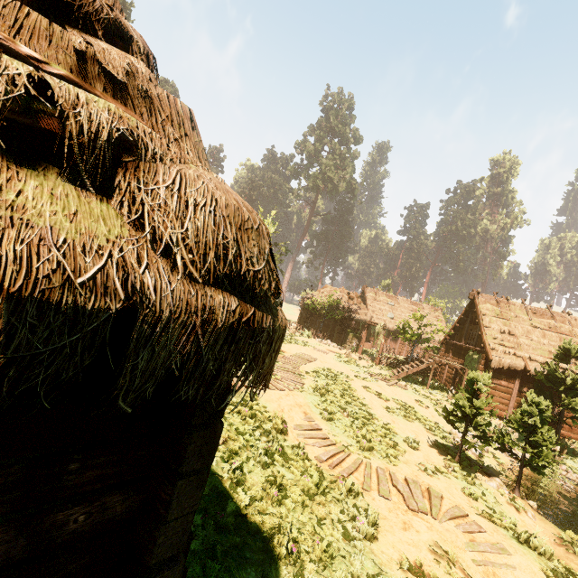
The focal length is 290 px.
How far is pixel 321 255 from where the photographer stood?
229 feet

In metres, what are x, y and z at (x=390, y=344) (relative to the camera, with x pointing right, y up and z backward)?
(13.44, -7.35, -38.22)

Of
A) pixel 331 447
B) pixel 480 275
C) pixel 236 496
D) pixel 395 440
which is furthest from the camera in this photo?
pixel 480 275

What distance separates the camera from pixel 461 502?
859 cm

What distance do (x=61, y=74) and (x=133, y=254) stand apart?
1373mm

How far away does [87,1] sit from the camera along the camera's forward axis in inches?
81.7

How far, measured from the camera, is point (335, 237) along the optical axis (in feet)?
238

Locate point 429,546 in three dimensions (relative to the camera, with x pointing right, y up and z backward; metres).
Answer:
(3.02, -5.54, -6.21)

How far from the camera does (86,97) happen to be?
1.39 m

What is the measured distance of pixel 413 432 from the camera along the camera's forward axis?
12.8m

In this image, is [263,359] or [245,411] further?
[245,411]

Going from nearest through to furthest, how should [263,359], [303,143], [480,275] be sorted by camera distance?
[263,359]
[303,143]
[480,275]

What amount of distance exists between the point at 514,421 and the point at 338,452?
6.88 meters

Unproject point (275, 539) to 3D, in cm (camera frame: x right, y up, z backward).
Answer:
(-22, -426, -491)

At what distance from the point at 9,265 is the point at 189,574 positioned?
4.64 meters

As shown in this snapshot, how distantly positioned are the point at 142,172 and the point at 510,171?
331 feet

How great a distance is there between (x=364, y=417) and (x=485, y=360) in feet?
36.7

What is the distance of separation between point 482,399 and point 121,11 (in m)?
13.4

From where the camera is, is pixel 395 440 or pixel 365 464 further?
pixel 395 440

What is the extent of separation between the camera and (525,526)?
351 inches

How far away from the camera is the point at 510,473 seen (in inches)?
509

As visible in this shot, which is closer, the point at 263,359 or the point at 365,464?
the point at 263,359

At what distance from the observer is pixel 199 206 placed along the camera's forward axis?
165cm
